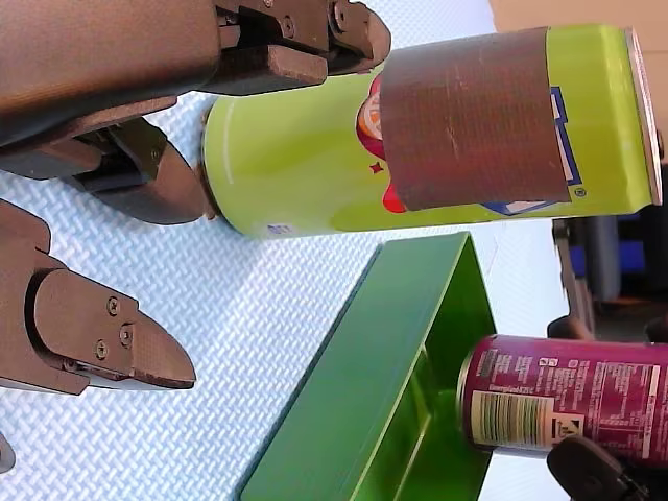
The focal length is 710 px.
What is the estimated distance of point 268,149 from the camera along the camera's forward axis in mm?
204

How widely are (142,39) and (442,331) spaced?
289 mm

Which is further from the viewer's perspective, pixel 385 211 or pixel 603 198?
pixel 385 211

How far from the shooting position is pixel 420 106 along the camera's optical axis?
177mm

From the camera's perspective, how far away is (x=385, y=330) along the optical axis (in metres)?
0.272

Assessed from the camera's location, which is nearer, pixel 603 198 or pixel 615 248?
pixel 603 198

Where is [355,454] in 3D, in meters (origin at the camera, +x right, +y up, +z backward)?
(0.023, -0.055, -0.223)

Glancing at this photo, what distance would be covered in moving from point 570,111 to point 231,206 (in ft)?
0.363

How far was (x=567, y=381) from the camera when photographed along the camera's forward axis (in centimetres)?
23.8

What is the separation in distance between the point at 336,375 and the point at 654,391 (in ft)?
0.401

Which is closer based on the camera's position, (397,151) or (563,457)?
(397,151)

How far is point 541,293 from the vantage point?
24.79 inches

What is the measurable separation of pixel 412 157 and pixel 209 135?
6.9 cm

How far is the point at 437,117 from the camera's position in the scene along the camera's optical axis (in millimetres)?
174

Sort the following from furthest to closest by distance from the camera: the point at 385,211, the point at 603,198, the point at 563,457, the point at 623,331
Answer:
the point at 623,331 → the point at 563,457 → the point at 385,211 → the point at 603,198

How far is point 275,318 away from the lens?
0.835 feet

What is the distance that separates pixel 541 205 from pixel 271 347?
0.375ft

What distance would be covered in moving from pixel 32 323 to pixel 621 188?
0.461 feet

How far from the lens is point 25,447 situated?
0.535 feet

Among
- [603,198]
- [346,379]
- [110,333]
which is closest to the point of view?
[110,333]

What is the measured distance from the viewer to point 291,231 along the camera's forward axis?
0.733 ft

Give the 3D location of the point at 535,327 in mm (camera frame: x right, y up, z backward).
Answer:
(228, -38, -606)

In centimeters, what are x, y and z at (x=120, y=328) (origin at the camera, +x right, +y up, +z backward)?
(-2.9, -0.7, -11.9)
